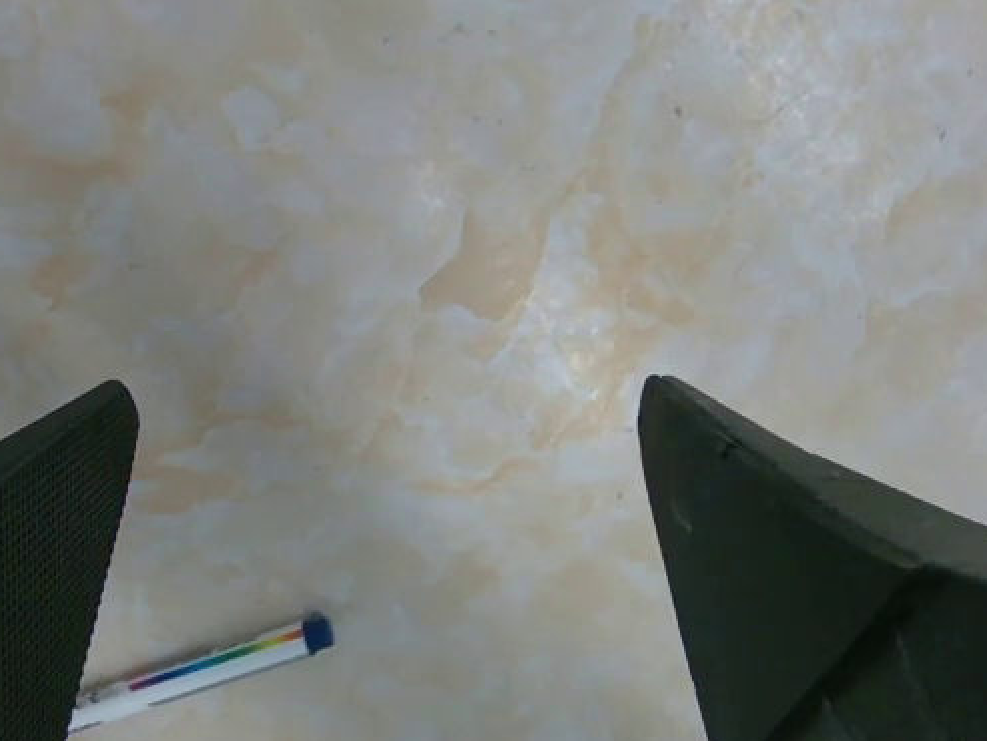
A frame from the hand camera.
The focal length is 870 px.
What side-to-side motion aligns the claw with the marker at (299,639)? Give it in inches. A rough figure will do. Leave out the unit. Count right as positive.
-1
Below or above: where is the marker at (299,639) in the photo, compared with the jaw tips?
below
